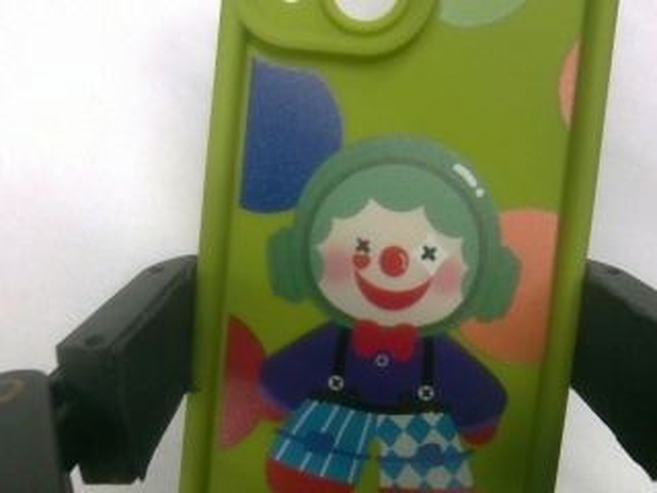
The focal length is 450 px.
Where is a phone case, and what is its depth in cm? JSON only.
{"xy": [407, 122], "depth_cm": 7.7}
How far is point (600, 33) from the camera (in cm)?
7.4
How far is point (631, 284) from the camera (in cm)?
7.7
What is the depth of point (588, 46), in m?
0.075
